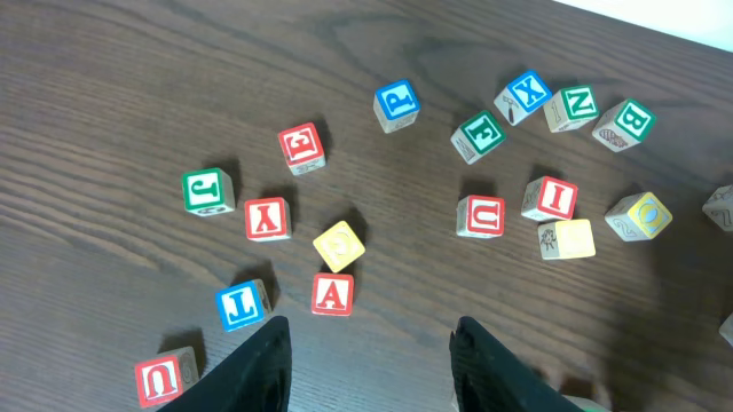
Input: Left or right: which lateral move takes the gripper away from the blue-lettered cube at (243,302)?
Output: right
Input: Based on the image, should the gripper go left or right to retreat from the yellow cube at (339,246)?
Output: right
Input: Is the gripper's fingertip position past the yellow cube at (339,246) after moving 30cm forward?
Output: yes
